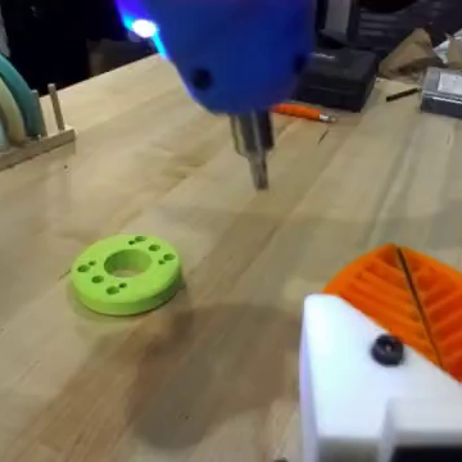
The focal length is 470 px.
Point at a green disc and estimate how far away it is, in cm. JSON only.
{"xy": [127, 268], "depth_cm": 40.8}
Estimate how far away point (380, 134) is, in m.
0.715
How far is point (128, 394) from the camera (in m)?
0.316
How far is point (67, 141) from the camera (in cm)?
59.7
